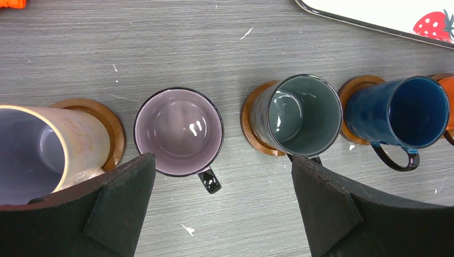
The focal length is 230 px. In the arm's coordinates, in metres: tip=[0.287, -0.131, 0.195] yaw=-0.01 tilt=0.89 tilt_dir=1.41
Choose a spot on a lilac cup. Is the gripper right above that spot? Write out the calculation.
Lilac cup: pixel (179, 127)
Spot straight below the gripper: (202, 143)
Gap right in the image ≈ -0.031 m
Gap up in the image ≈ 0.023 m
Image right, in the arm's axes = (cos(yaw), sin(yaw)) = (cos(-0.01), sin(-0.01)) = (1.000, -0.010)
Image up, in the arm's axes = (-sin(yaw), cos(yaw)) = (0.010, 1.000)
Move = gap right * image right + gap up * image up = -0.031 * (1.000, -0.010) + 0.023 * (0.010, 1.000) = (-0.031, 0.023) m
Goal = tip + move = (0.287, -0.131) + (-0.031, 0.023) = (0.256, -0.108) m
Length of the move = sqrt((-0.031)^2 + 0.023^2) = 0.039 m
Lined up (within 0.02 m)? 0.039 >= 0.02, so no
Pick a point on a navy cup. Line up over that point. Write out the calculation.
Navy cup: pixel (398, 110)
Spot straight below the gripper: (202, 143)
Gap right in the image ≈ 0.289 m
Gap up in the image ≈ 0.048 m
Image right, in the arm's axes = (cos(yaw), sin(yaw)) = (cos(-0.01), sin(-0.01)) = (1.000, -0.010)
Image up, in the arm's axes = (-sin(yaw), cos(yaw)) = (0.010, 1.000)
Move = gap right * image right + gap up * image up = 0.289 * (1.000, -0.010) + 0.048 * (0.010, 1.000) = (0.289, 0.045) m
Goal = tip + move = (0.287, -0.131) + (0.289, 0.045) = (0.576, -0.086) m
Length of the move = sqrt(0.289^2 + 0.045^2) = 0.292 m
Lined up to begin with (within 0.02 m)? 0.292 >= 0.02, so no
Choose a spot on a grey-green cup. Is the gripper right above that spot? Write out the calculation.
Grey-green cup: pixel (295, 114)
Spot straight below the gripper: (202, 143)
Gap right in the image ≈ 0.135 m
Gap up in the image ≈ 0.040 m
Image right, in the arm's axes = (cos(yaw), sin(yaw)) = (cos(-0.01), sin(-0.01)) = (1.000, -0.010)
Image up, in the arm's axes = (-sin(yaw), cos(yaw)) = (0.010, 1.000)
Move = gap right * image right + gap up * image up = 0.135 * (1.000, -0.010) + 0.040 * (0.010, 1.000) = (0.135, 0.039) m
Goal = tip + move = (0.287, -0.131) + (0.135, 0.039) = (0.422, -0.092) m
Length of the move = sqrt(0.135^2 + 0.039^2) = 0.141 m
Lined up (within 0.02 m)? 0.141 >= 0.02, so no
